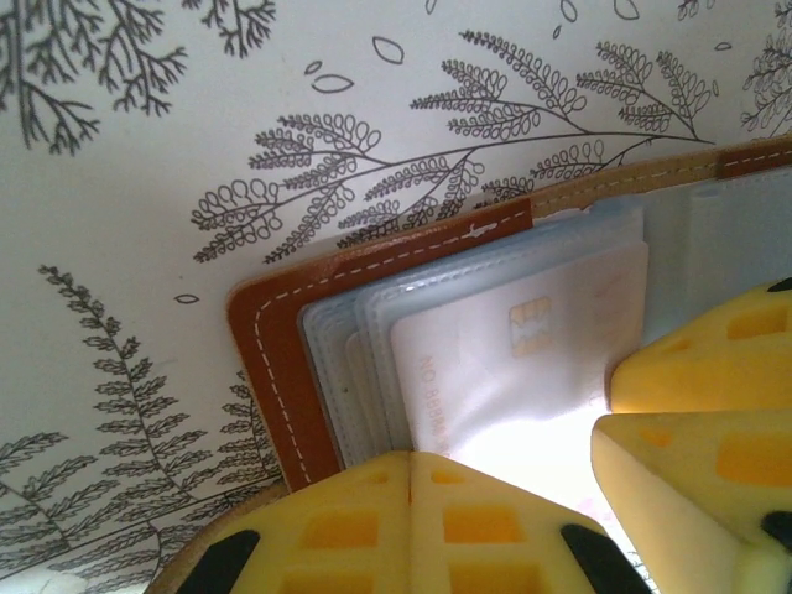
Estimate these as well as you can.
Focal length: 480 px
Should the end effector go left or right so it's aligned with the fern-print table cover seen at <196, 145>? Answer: left
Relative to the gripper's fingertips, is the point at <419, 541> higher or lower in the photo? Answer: lower
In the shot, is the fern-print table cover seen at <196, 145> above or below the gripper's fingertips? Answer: above
